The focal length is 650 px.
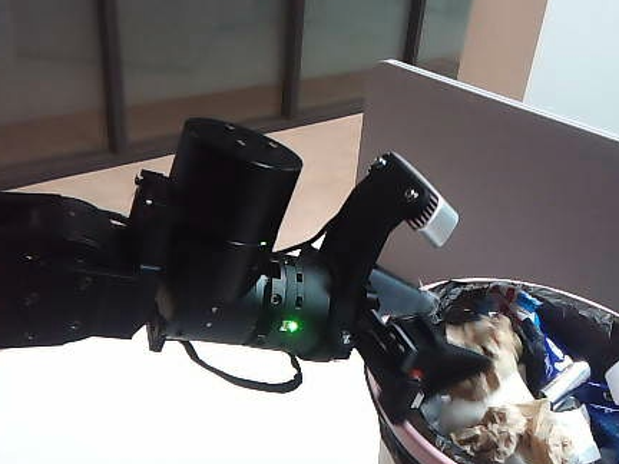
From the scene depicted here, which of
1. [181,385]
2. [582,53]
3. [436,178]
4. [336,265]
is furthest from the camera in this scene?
[582,53]

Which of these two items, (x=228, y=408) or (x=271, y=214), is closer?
(x=271, y=214)

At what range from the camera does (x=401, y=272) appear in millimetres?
962

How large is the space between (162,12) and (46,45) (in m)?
0.55

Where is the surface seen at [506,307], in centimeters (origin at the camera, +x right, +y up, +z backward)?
(15.9, -6.0, -51.2)

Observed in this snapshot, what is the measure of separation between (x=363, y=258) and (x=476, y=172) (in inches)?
19.43

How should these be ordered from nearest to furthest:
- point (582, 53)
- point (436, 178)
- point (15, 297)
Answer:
point (15, 297) → point (436, 178) → point (582, 53)

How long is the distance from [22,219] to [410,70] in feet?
2.14

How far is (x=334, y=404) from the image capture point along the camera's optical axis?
78.2 centimetres

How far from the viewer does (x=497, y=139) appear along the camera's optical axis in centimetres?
78.1

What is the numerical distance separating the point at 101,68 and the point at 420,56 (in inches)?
88.61

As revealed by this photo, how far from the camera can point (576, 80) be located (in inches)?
76.63

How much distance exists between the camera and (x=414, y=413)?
41.1 centimetres

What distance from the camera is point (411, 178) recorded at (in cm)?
34.7

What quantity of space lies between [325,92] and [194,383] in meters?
3.35

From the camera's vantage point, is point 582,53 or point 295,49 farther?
point 295,49

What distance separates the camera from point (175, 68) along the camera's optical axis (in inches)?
128.21

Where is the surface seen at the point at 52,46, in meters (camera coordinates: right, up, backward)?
(-1.052, 0.759, -2.837)

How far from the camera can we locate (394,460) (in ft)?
1.41

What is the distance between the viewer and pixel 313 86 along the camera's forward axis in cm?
389.4

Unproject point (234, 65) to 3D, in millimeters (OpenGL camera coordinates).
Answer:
(-384, 860, -3481)

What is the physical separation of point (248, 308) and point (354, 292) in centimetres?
6.2
